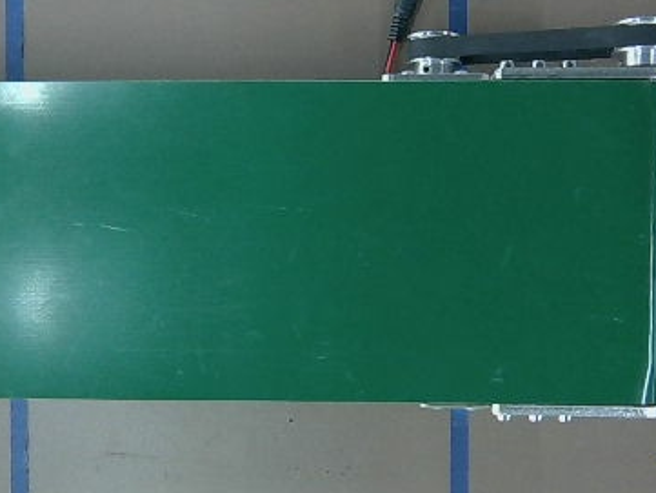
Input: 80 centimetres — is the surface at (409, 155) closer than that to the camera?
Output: yes
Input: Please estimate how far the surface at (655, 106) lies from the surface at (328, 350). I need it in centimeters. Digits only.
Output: 18.8
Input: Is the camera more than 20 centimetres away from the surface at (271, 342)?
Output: yes
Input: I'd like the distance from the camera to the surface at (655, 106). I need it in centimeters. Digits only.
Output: 37.8
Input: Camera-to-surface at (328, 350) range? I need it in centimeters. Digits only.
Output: 39.7
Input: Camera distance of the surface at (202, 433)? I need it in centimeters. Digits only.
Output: 46.8
